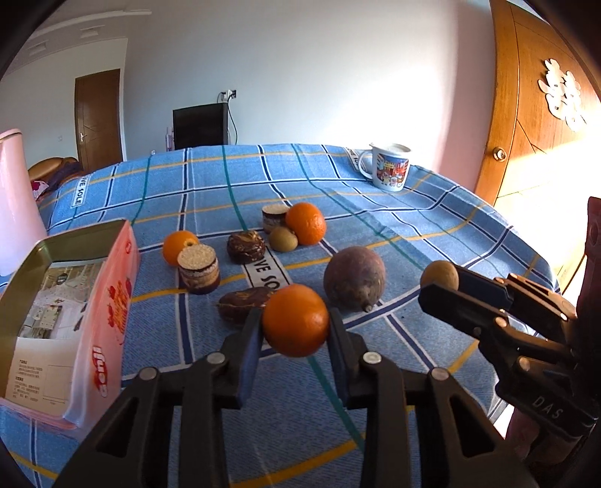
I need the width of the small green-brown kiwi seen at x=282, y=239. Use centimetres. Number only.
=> 2.8
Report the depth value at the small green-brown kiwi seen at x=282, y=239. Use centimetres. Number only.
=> 22.7
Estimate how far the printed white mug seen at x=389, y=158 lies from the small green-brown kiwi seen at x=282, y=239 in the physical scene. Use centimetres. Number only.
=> 33.3
